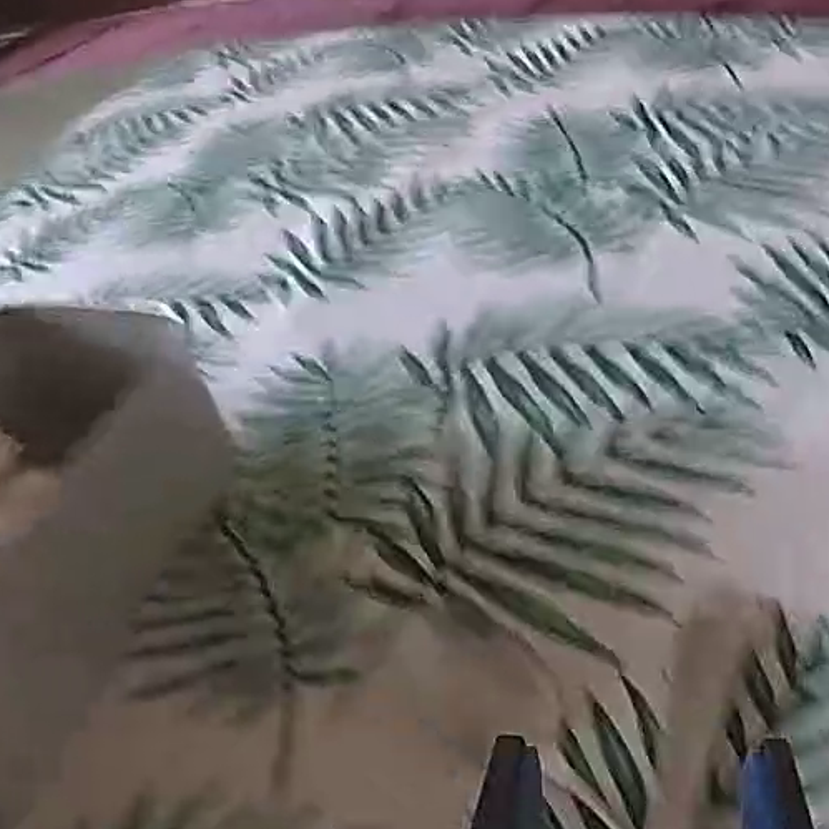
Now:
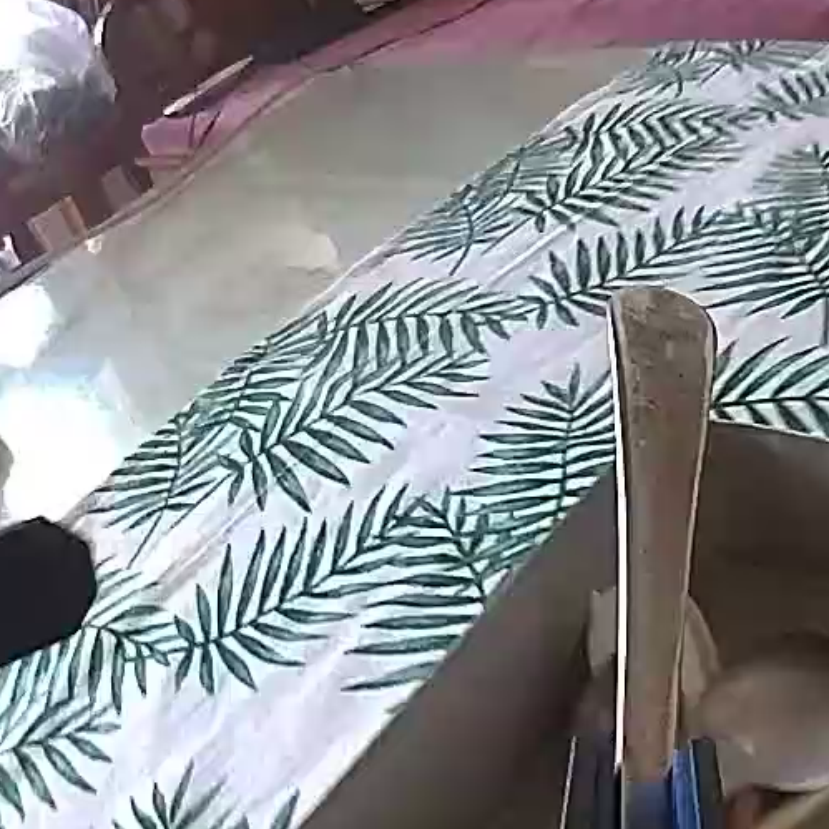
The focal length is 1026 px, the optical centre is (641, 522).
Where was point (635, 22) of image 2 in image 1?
[216, 40]
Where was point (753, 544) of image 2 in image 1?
[39, 395]
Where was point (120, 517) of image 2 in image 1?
out of view
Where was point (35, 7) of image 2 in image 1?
out of view
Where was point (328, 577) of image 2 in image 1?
out of view
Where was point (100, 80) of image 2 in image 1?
out of view
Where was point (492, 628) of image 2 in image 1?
out of view
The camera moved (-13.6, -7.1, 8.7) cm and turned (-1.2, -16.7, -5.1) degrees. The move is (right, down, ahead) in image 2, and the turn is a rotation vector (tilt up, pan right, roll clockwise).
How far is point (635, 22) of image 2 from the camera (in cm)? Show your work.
In image 1: (216, 40)
Lens distortion: too large to triangulate
Estimated depth: about 113.4 cm
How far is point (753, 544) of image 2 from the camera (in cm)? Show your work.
In image 1: (39, 395)
Lens distortion: too large to triangulate
Estimated depth: about 27.9 cm
